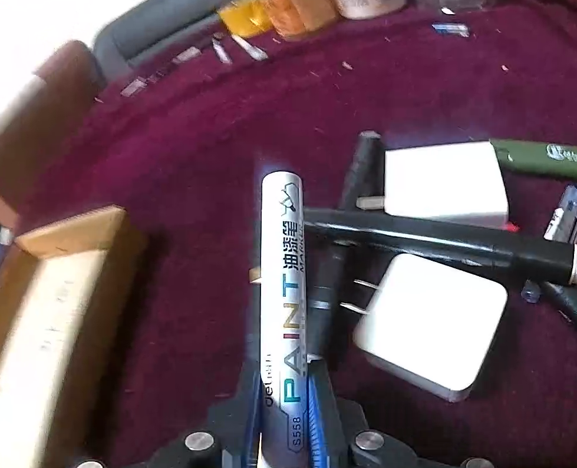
Q1. Report the point-to-point distance between the black marker at pixel (447, 241) and the spot at (542, 56). Reply in plain English.
A1. That's roughly 22.8 cm.

Q2. What depth does the camera see the silver paint marker at pixel (281, 315) at? Reply in plain English.
A2. It's roughly 11.4 cm from the lens.

Q3. Q: distance between the green lighter at pixel (560, 162) and the spot at (540, 447)? Reply in plain English.
A3. Somewhere around 14.1 cm.

